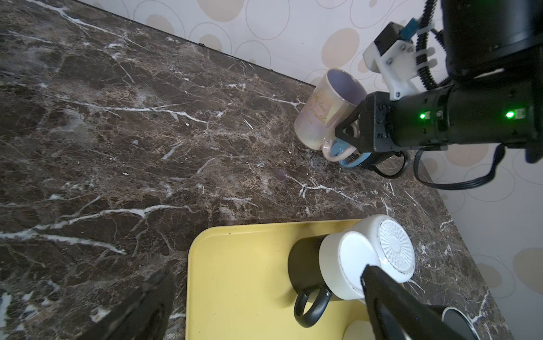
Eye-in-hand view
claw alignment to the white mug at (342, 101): 120 millimetres right, 44 millimetres up
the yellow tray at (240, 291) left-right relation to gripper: Left
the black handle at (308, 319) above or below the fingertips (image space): Below
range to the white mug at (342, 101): 302 millimetres
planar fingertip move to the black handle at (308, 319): 47 millimetres right, 157 millimetres down
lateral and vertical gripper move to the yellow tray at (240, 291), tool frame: 37 millimetres left, 161 millimetres down
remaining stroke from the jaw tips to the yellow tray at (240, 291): 99 millimetres
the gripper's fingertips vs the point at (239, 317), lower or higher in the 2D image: Higher
